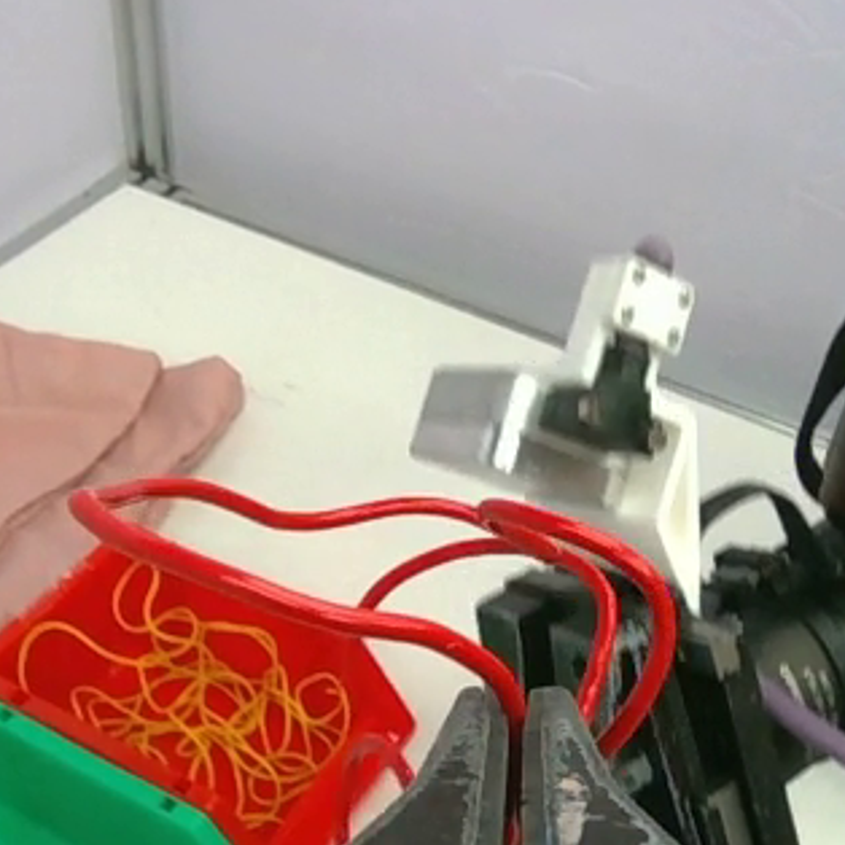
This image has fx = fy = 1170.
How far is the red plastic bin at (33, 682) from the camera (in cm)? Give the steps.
Real size ≈ 18.1 cm
Edge pixels: (54, 587), (362, 796)
Apparent size = √((362 − 54)² + (796 − 587)²) = 372 px
Distance = focal length × real size ÷ apparent size = 1170 × 18.1 ÷ 372 = 56.9 cm
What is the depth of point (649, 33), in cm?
78.7
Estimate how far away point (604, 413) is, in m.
0.258
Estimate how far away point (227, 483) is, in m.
0.739
